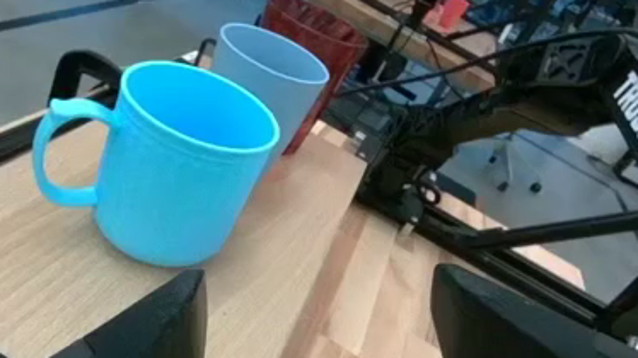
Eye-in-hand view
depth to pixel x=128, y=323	77 millimetres
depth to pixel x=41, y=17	2929 millimetres
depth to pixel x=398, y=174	801 millimetres
